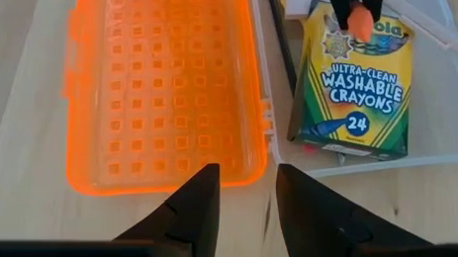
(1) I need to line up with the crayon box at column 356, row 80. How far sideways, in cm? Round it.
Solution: Probably 8 cm to the right.
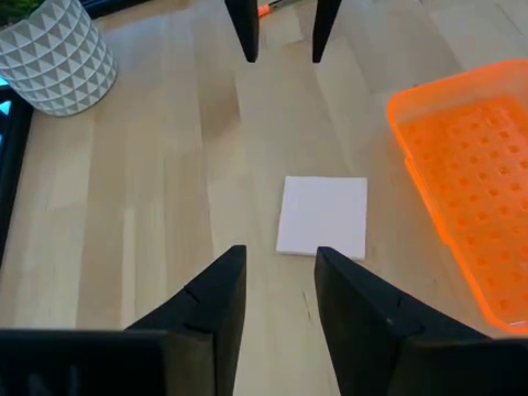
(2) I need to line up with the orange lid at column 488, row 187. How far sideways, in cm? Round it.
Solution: Probably 19 cm to the right.
